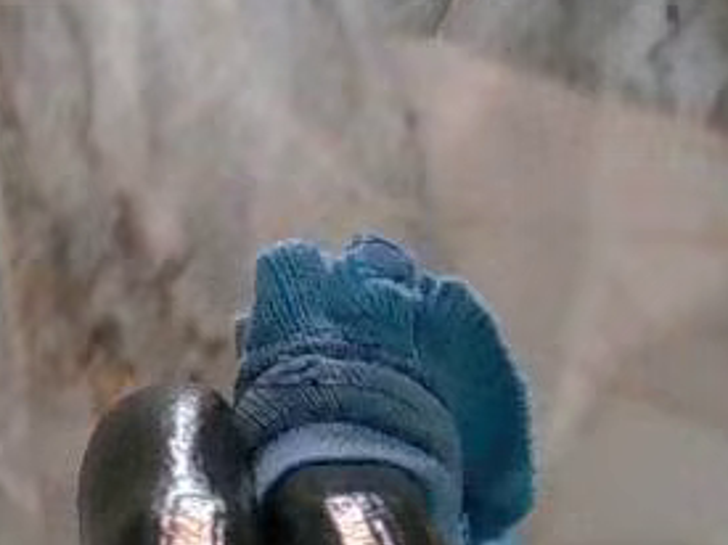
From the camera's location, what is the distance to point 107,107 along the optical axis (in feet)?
2.623

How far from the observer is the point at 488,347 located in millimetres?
99

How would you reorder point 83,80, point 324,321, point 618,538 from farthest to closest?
point 83,80
point 618,538
point 324,321

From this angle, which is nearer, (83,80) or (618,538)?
(618,538)

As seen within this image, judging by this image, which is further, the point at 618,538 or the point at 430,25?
the point at 430,25

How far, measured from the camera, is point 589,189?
78.5cm

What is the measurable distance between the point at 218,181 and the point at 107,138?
0.303 ft

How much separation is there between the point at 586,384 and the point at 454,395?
0.645m

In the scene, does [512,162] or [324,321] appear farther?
[512,162]

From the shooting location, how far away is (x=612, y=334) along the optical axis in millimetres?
741

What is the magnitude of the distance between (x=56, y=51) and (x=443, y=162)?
1.012 feet

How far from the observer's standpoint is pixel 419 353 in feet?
0.319

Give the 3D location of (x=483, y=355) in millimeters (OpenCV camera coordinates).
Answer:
(10, 8, 99)

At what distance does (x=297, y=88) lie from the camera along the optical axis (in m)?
0.812

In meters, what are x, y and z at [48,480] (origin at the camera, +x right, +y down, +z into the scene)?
(-0.207, 0.136, 0.675)

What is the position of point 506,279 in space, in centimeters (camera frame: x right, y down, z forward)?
(9.4, 0.6, 75.2)

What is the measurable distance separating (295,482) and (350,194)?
699mm

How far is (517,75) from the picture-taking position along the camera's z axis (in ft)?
2.701

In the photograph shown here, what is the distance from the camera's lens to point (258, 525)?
0.078 m

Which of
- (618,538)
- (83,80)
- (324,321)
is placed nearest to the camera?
(324,321)

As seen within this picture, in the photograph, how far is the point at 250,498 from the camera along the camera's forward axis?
0.081m

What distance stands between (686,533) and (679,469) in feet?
0.133
